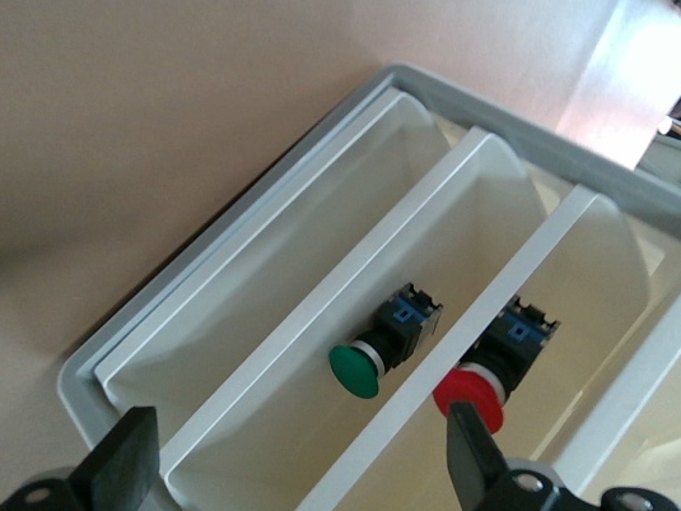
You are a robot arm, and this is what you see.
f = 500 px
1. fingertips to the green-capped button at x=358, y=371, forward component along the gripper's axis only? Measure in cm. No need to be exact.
Roughly 13 cm
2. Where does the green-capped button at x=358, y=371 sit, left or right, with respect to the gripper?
Right
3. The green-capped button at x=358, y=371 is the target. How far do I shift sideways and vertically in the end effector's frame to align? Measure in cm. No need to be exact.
Right 2 cm; down 4 cm
